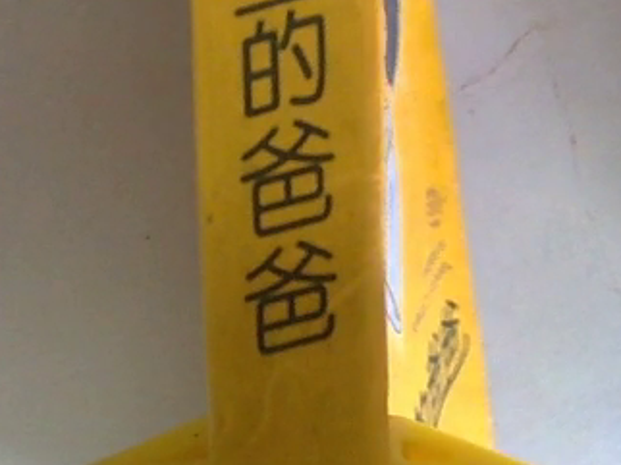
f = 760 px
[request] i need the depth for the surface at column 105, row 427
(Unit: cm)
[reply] 15.6
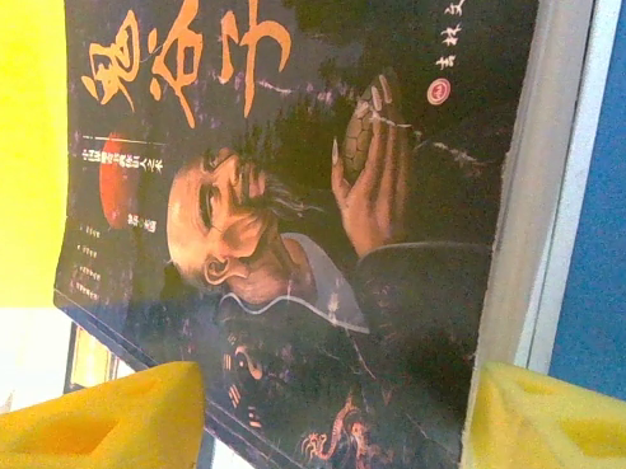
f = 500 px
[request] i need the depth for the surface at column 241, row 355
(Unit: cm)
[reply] 13.4
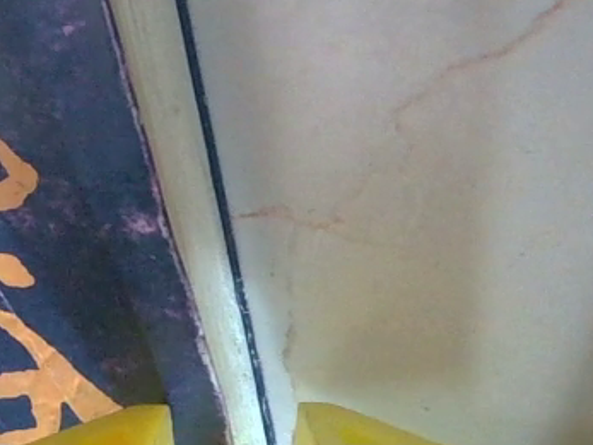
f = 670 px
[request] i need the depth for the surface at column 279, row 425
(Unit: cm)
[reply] 10.2
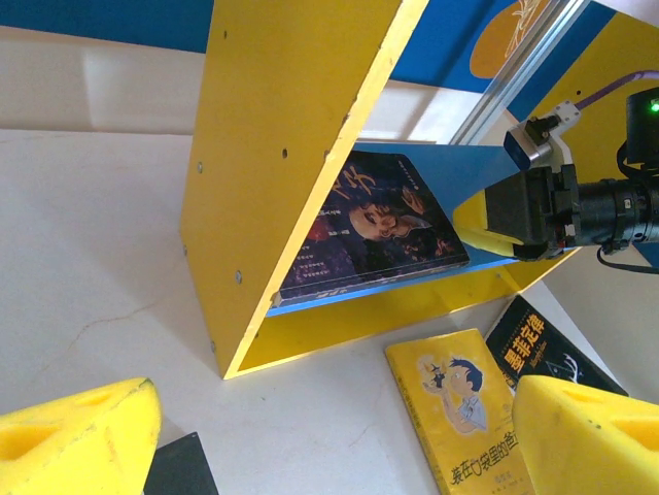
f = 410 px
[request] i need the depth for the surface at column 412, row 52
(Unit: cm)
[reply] 66.5
